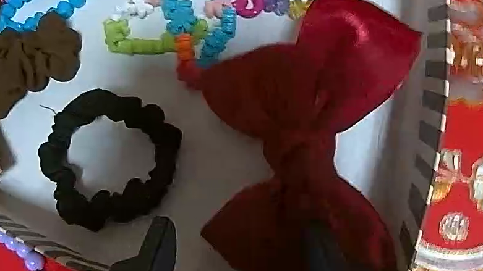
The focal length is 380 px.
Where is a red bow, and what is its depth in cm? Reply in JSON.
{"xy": [297, 94], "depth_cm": 13.0}
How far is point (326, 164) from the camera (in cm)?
12.5
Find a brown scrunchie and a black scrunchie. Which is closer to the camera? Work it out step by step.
Brown scrunchie: at (15, 64), depth ≈ 18.3 cm
Black scrunchie: at (143, 195), depth ≈ 14.7 cm
Comparison: 14.7 < 18.3
Answer: black scrunchie
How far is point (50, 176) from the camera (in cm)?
15.9
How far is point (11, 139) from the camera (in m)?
0.184
